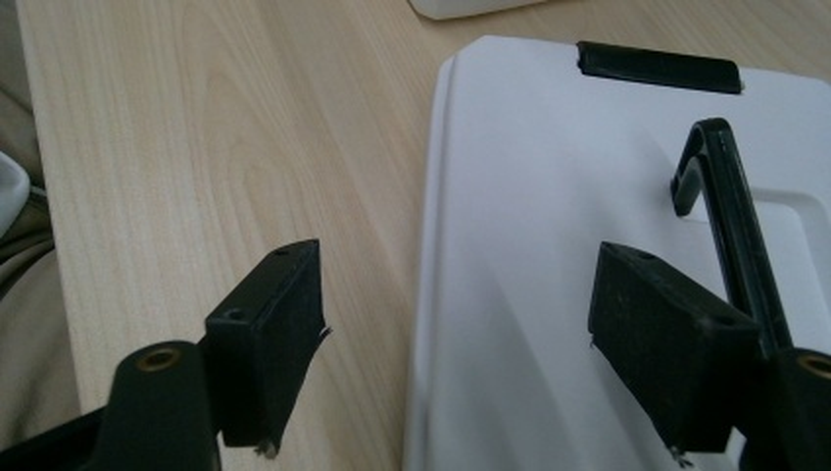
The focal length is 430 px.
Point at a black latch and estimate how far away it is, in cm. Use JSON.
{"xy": [657, 65], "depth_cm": 17.2}
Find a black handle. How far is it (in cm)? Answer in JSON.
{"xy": [732, 214], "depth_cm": 10.5}
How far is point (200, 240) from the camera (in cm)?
15.7
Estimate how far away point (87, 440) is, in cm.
5.9
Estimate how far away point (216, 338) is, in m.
0.067
